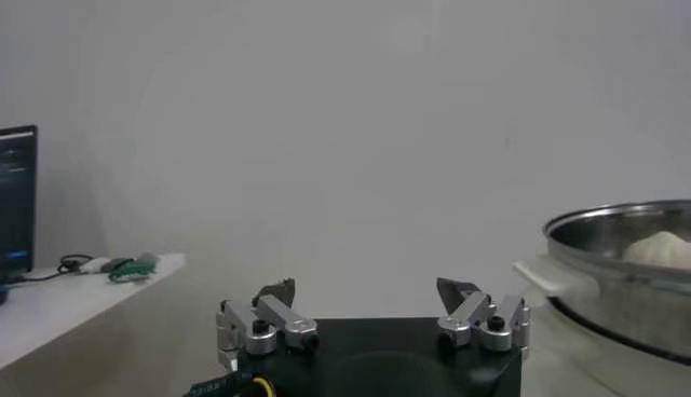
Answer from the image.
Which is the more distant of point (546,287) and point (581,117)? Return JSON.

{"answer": "point (581,117)"}

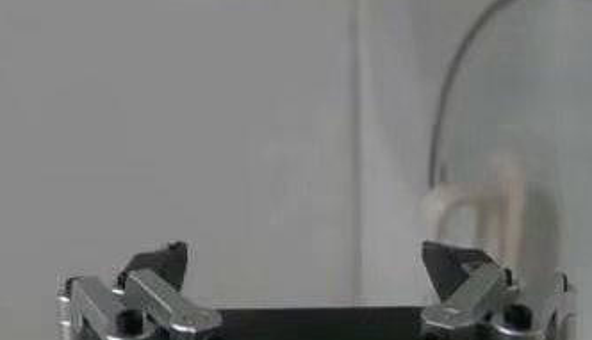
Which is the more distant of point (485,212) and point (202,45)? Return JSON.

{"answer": "point (202,45)"}

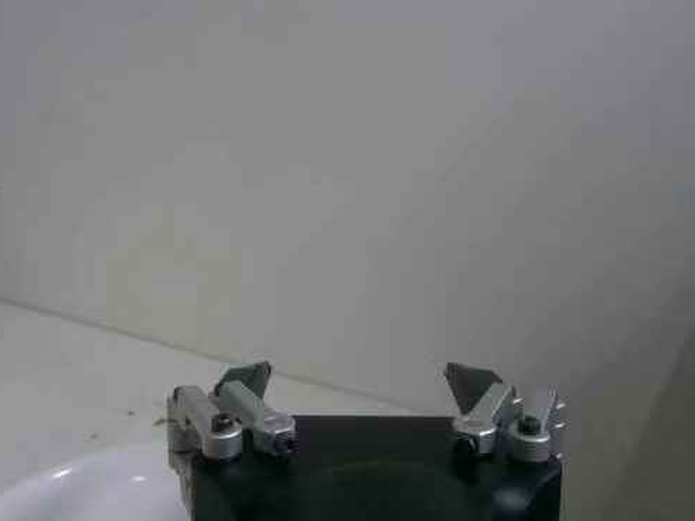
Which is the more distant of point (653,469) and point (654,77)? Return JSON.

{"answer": "point (653,469)"}

